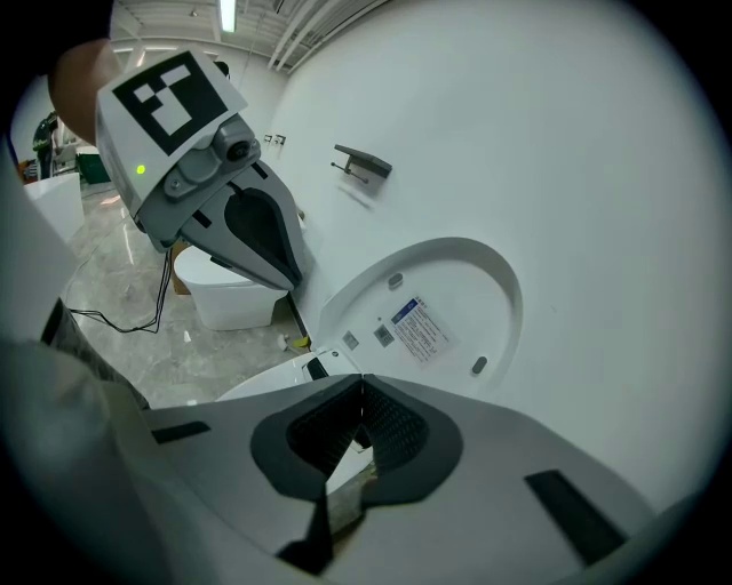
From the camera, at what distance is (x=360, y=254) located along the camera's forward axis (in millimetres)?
684

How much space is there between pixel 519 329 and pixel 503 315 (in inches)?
1.76

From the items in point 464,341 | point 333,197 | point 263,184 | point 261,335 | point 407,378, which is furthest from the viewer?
point 261,335

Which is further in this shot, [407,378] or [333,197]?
[333,197]

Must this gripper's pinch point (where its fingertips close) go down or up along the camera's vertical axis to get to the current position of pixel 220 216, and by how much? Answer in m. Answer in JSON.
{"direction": "up", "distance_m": 0.106}

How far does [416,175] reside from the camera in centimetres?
47.7

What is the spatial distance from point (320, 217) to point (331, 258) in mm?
266

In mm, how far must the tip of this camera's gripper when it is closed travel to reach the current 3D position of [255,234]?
149

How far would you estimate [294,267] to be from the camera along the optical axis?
0.151 m

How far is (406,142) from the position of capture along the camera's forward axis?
0.487 meters

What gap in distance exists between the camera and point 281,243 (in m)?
0.147

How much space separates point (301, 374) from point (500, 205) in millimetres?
700

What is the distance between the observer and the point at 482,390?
0.282 meters

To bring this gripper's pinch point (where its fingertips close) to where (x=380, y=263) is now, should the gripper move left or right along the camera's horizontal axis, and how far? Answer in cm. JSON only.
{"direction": "right", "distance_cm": 4.5}

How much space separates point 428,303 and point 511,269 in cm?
18.7

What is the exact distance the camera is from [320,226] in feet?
2.960

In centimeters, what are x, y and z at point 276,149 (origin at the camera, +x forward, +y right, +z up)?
(174.0, -114.3, 184.9)

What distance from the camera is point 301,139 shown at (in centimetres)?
114.3

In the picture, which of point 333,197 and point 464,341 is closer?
point 464,341

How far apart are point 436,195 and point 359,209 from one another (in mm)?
332

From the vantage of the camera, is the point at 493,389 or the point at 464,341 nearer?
the point at 493,389

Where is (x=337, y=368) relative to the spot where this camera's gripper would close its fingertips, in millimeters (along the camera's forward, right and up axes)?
(408, -75, -192)

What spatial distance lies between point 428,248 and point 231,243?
35.3 cm

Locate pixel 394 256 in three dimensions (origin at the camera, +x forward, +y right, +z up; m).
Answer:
(0.386, 0.068, 0.078)

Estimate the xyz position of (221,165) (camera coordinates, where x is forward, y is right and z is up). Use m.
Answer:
(0.086, -0.102, 0.090)

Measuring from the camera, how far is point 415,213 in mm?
495

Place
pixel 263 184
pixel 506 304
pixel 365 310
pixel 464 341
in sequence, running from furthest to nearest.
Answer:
pixel 365 310, pixel 464 341, pixel 506 304, pixel 263 184
